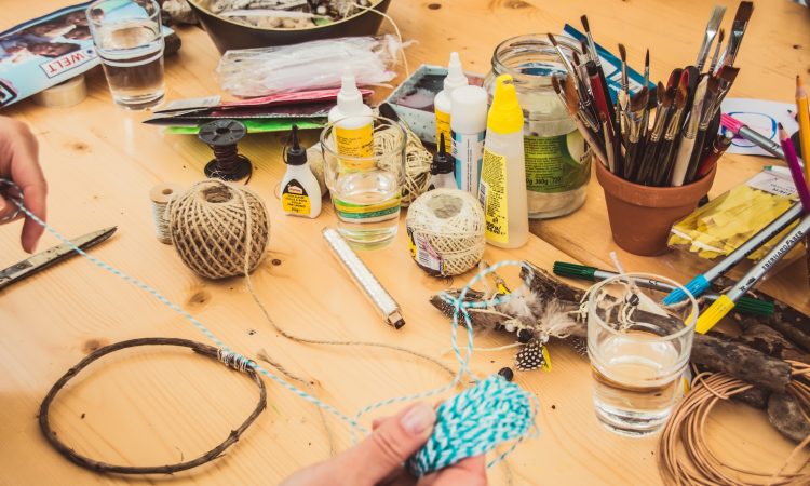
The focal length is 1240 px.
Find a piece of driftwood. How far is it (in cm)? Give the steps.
Position in the image: (703, 345)
Edges: (434, 296), (787, 374)
Size in the image = sqrt((787 - 434)^2 + (374 - 296)^2) = 362 px
Real size: about 24.8 cm
Depth = focal length * real size / size in the image = 1240 * 24.8 / 362 = 85.0 cm
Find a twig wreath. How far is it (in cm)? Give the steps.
Position in the image: (151, 470)
Edges: (39, 427), (264, 383)
Size in the image = sqrt((264 - 39)^2 + (427 - 383)^2) = 229 px
Real size: about 15.8 cm
Depth = focal length * real size / size in the image = 1240 * 15.8 / 229 = 85.6 cm
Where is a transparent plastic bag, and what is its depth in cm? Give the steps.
Position in the image: (308, 66)
Edges: (217, 75), (401, 53)
Size in the image = sqrt((401 - 217)^2 + (75 - 53)^2) = 185 px
Real size: about 17.4 cm
Depth = focal length * real size / size in the image = 1240 * 17.4 / 185 = 116.6 cm
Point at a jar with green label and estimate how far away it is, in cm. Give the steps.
Position in the image: (544, 124)
Edges: (523, 36), (566, 213)
Size in the image = sqrt((566 - 523)^2 + (213 - 36)^2) = 182 px
Real size: about 14.6 cm
Depth = focal length * real size / size in the image = 1240 * 14.6 / 182 = 99.5 cm
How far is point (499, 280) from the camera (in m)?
0.949
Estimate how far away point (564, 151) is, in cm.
98.2
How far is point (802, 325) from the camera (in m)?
0.880
